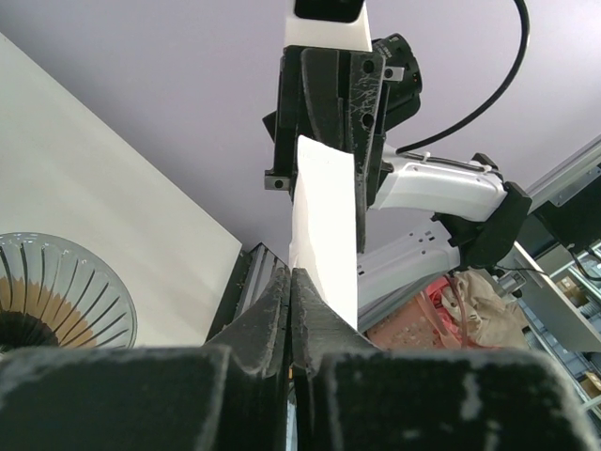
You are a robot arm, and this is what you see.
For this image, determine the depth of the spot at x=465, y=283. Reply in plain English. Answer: The estimated depth of the spot at x=465, y=283 from the camera is 0.897m.
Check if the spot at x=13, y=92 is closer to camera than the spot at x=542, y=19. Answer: Yes
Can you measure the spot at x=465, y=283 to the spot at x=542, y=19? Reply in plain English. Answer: The direct distance between the spot at x=465, y=283 and the spot at x=542, y=19 works out to 0.527m.
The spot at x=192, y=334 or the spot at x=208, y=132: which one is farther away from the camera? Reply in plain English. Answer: Of the spot at x=192, y=334 and the spot at x=208, y=132, the more remote from the camera is the spot at x=208, y=132.
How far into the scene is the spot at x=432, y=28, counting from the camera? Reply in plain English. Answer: Measured from the camera, the spot at x=432, y=28 is 0.712m away.
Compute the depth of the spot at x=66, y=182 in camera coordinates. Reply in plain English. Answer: From the look of it, the spot at x=66, y=182 is 0.559m from the camera.
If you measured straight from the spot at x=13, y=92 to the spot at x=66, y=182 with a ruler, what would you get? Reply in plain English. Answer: The spot at x=13, y=92 and the spot at x=66, y=182 are 0.186m apart.
